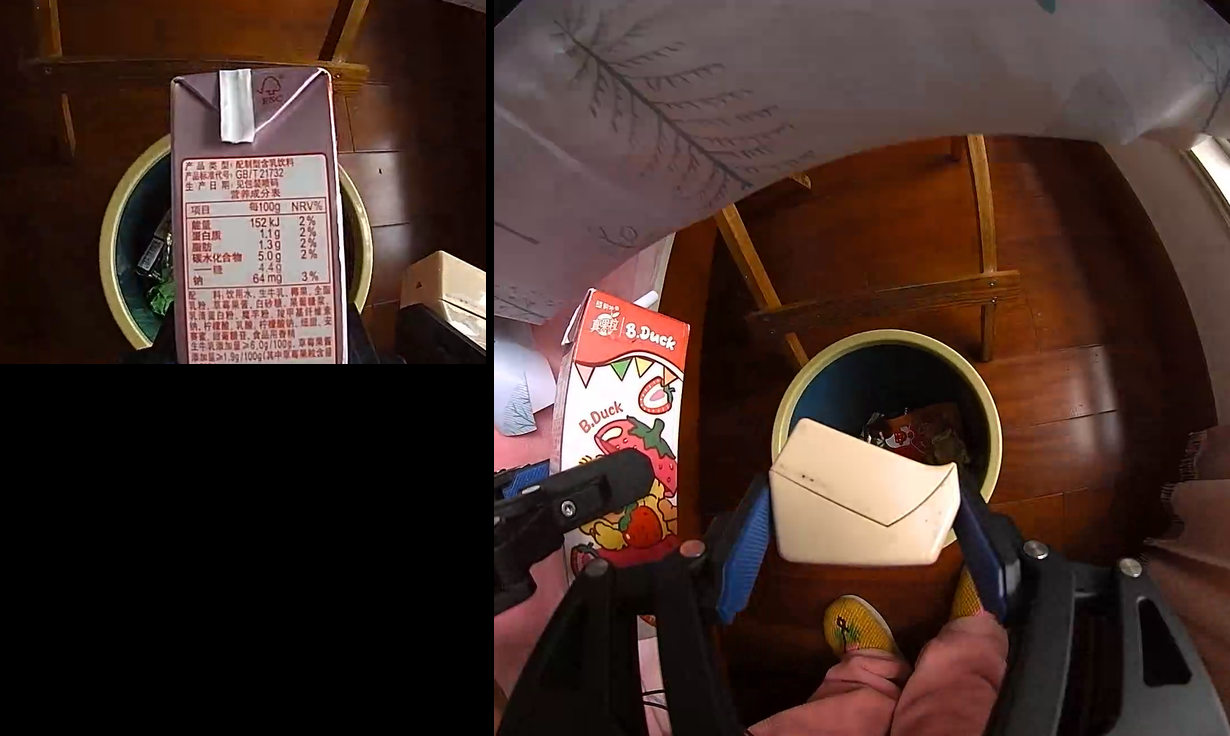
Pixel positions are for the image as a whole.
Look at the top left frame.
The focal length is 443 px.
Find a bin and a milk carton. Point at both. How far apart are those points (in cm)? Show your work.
Bin: pixel (114, 251), depth ≈ 34.6 cm
Milk carton: pixel (260, 294), depth ≈ 9.2 cm
Offset in the image plane ≈ 11.8 cm
Depth offset = 34.6 − 9.2 = 25.4 cm
Straight-line distance = √(offset in the image plane² + depth offset²) = √(11.8² + 25.4²) = 28.0 cm
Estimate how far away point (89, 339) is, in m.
0.553
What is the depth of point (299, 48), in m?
0.700
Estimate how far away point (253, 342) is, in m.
0.090
